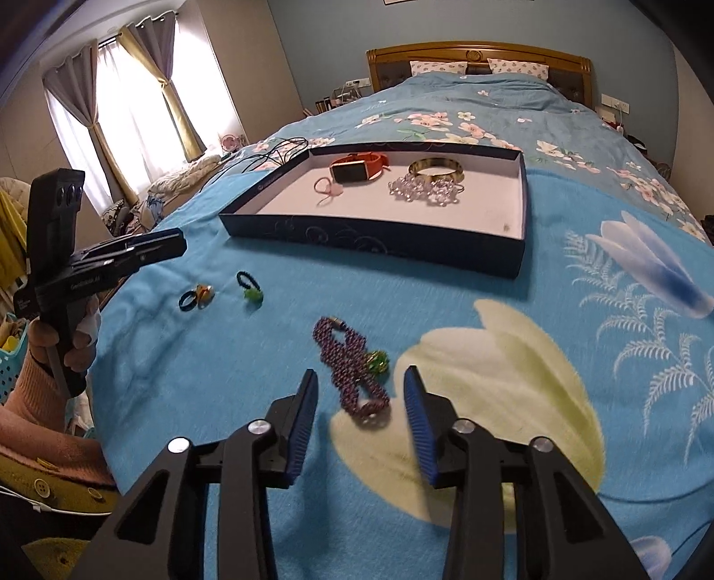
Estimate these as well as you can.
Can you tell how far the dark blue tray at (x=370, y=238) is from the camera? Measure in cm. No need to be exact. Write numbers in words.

nineteen centimetres

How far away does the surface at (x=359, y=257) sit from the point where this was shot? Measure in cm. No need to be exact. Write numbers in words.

twenty-one centimetres

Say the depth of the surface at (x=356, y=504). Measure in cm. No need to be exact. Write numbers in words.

ten centimetres

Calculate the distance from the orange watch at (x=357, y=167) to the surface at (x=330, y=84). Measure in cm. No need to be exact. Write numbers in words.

two hundred sixty-eight centimetres

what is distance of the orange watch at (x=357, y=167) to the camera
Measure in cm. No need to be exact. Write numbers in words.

twenty-eight centimetres

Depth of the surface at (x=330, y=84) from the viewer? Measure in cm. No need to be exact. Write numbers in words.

two hundred centimetres

